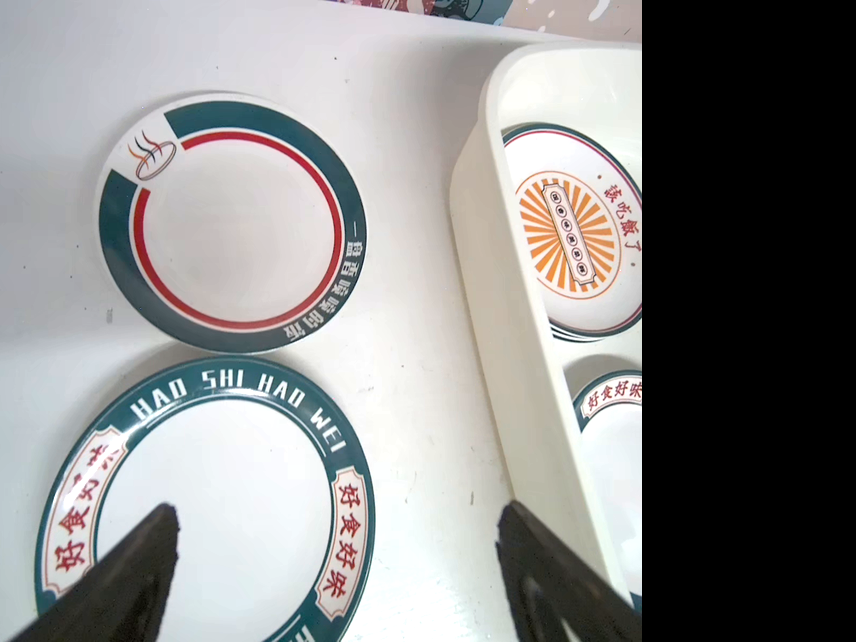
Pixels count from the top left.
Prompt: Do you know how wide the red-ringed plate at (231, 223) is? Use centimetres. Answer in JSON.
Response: {"answer_cm": 18.1}

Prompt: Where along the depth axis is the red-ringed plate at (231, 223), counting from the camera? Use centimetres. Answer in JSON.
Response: {"answer_cm": 25.9}

